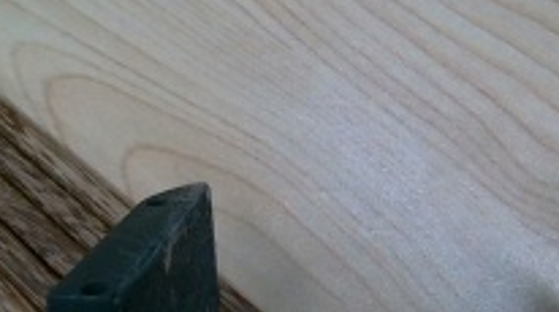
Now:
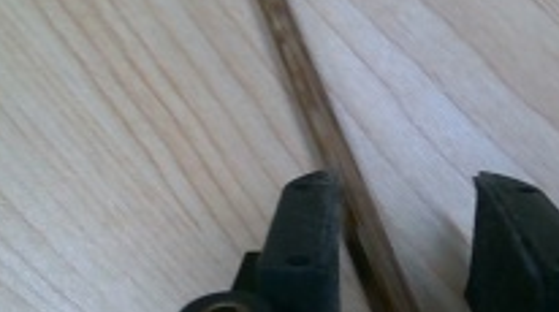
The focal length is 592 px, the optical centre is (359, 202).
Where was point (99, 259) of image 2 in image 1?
[215, 77]
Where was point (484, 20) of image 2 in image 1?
out of view
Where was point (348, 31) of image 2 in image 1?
out of view
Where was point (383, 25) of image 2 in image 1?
out of view
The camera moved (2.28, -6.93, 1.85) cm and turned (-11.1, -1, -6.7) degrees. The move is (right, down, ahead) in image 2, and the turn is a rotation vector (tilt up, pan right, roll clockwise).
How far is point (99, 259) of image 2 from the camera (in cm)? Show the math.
In image 1: (215, 77)
Lens distortion: small
Without the rotation = (215, 77) rotated by (11.1, 1, 6.7) degrees = (240, -65)
Disparity in y = -65 - 259 = -324 px
Pixels from centre = -65 - 202 = -267 px
Depth = (focal length * move down - pixels from centre * move ahead) / disparity = (592 * (-6.93) - (-267) * 1.85) / (-324) = (-4102.56 - (-493.95)) / (-324) = -3608.61 / (-324) = 11.1 cm
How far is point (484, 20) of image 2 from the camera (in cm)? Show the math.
In image 1: out of view, so can't triangulate
Estimated depth: about 12.9 cm
